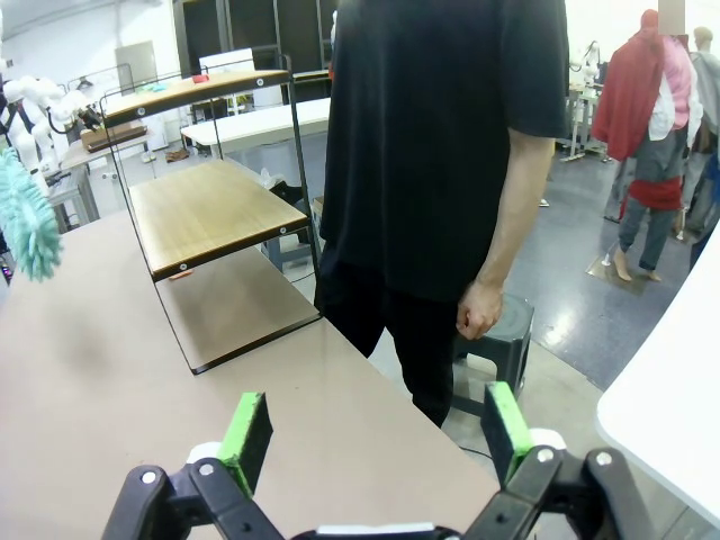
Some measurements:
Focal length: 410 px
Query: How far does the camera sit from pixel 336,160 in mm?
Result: The camera is 709 mm from pixel 336,160.
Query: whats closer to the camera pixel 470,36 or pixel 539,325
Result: Going with pixel 470,36.
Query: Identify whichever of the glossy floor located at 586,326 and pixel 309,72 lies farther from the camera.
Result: Pixel 309,72 lies farther out.
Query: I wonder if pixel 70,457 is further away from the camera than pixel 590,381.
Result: no
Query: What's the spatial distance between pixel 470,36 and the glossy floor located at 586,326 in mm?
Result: Close to 1705 mm.
